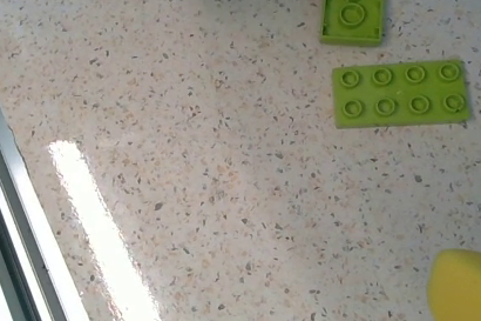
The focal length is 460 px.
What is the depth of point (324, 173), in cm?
24.2
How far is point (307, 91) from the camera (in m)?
0.256
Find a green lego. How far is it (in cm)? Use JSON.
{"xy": [406, 92], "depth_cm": 23.4}
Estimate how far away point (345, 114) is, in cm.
23.6
